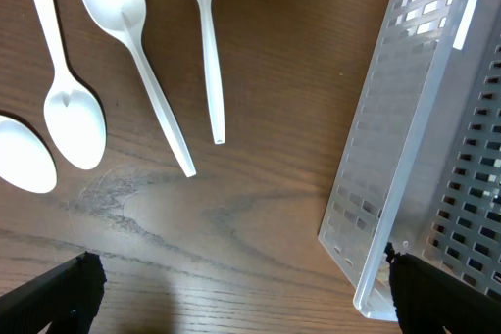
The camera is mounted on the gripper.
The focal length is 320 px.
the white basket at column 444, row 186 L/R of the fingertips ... right
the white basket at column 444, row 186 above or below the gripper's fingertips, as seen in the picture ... above
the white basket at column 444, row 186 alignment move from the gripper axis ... 18.4 centimeters right, 7.8 centimeters down
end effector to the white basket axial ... 17.8 centimeters
